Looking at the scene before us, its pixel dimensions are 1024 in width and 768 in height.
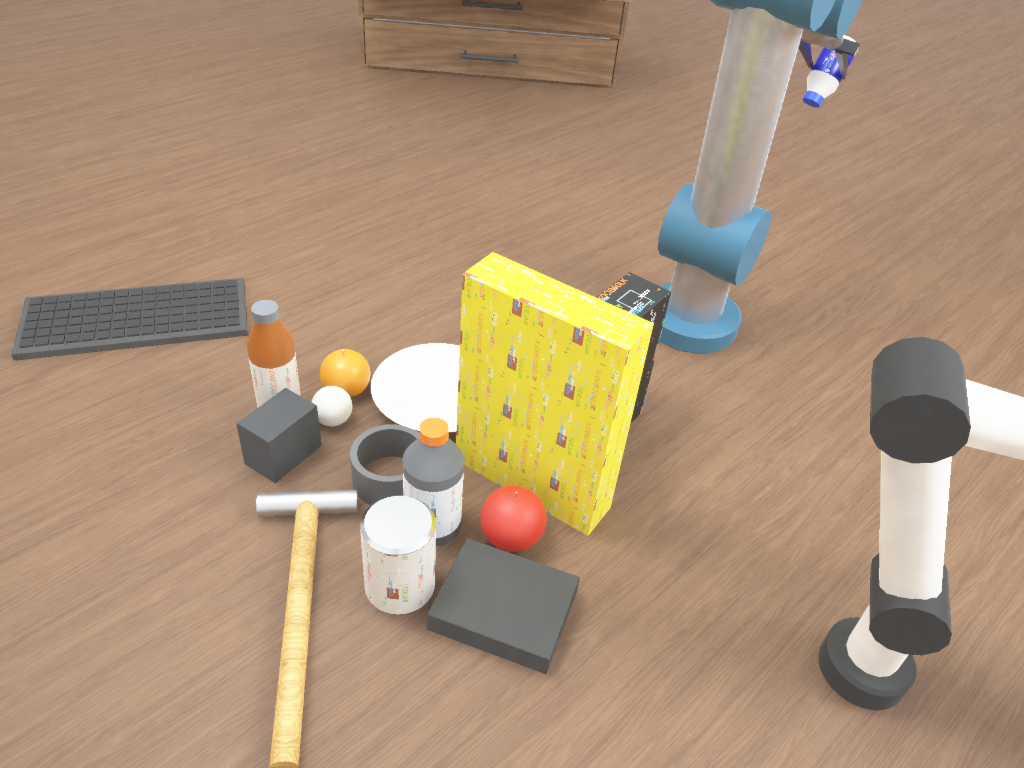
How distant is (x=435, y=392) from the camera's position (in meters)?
1.118

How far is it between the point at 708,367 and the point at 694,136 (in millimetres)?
785

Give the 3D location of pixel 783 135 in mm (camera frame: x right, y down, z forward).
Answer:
(598, -547, 1831)

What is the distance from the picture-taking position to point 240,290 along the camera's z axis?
1.239 m

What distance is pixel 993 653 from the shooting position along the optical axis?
2.895 feet

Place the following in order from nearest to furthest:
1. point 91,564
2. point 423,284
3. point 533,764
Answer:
point 533,764 → point 91,564 → point 423,284

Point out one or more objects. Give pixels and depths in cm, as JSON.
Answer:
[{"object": "can", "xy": [398, 554], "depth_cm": 79.3}, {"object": "box", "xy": [279, 434], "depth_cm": 94.9}]

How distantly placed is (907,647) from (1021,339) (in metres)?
0.781

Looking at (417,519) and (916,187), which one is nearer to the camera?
(417,519)

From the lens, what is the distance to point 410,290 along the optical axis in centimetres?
129.5

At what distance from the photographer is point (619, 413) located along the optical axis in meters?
0.846

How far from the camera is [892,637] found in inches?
29.75

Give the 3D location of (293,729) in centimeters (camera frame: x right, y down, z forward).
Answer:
(-19.5, 30.9, 74.3)

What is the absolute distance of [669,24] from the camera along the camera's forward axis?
233.4cm

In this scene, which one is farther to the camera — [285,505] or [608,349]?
[285,505]

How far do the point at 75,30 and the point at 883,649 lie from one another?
7.016 ft

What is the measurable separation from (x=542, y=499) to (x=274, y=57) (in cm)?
145.5

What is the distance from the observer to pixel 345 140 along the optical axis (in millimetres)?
1659
